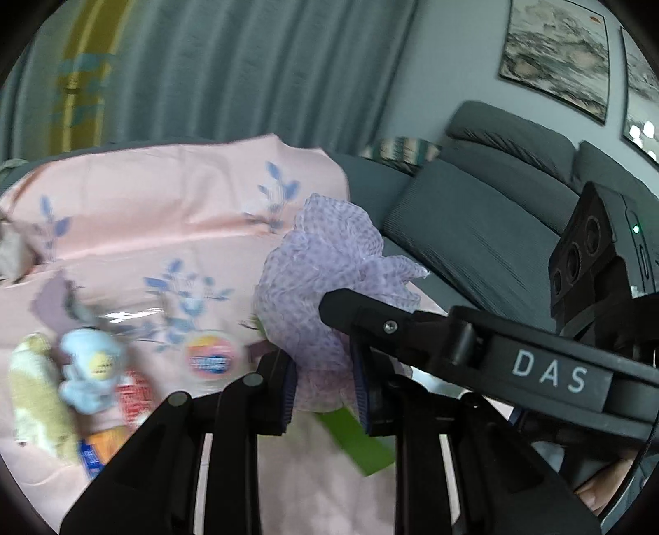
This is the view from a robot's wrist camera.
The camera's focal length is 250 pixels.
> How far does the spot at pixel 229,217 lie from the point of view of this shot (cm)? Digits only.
55.1
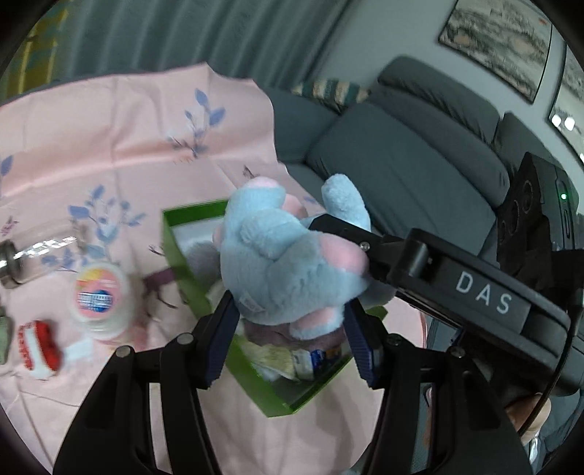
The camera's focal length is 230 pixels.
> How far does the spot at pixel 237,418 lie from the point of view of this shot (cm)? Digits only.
17.4
